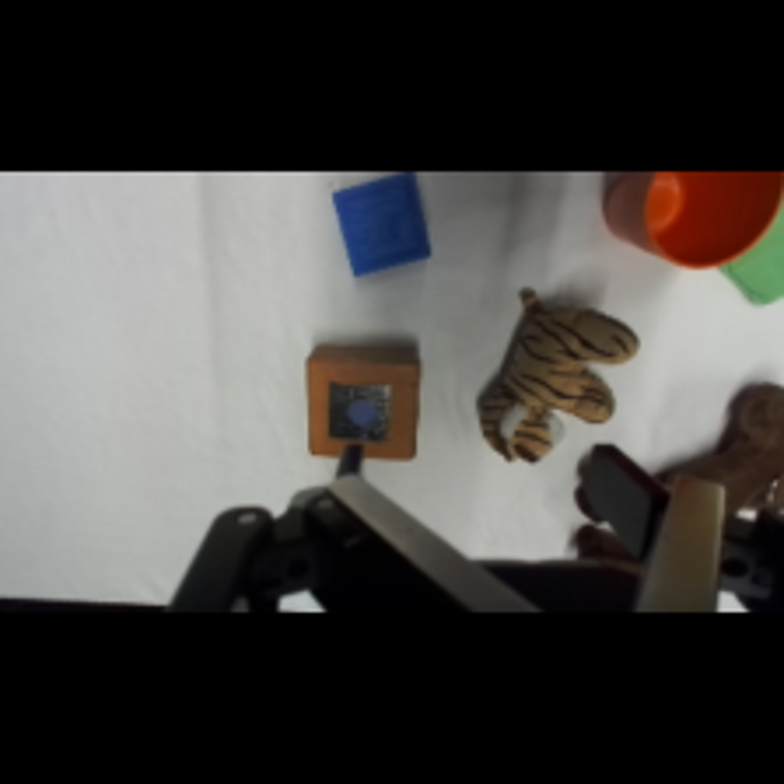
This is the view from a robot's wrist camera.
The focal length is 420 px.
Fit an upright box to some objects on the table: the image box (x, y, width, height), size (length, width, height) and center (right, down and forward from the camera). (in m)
- tiger plush toy: [480, 290, 160, 172], [0.122, 0.073, 0.073], [0.120, -0.005, 0.326] m
- orange square block: [308, 346, 112, 116], [0.090, 0.085, 0.038], [-0.021, 0.007, 0.353] m

